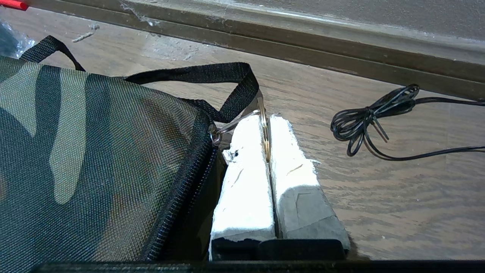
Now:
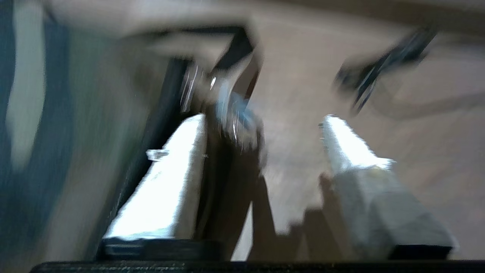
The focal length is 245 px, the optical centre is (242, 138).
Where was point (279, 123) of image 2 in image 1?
hidden
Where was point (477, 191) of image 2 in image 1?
[468, 235]
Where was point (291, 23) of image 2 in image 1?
[288, 71]
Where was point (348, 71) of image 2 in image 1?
[342, 117]
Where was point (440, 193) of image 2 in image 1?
[433, 237]
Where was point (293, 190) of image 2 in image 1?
hidden
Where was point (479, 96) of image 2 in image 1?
[465, 142]
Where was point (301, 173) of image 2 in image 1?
hidden
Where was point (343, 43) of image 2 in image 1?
[337, 90]
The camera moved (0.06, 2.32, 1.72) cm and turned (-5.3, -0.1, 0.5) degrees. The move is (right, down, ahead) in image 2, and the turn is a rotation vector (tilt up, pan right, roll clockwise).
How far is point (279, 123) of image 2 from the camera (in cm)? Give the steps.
Same point in image 1: hidden, so can't triangulate
Depth by eye ≈ 28.5 cm
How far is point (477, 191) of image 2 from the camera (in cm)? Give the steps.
Same point in image 1: (468, 235)
Lens distortion: too large to triangulate
Depth by eye ≈ 24.1 cm
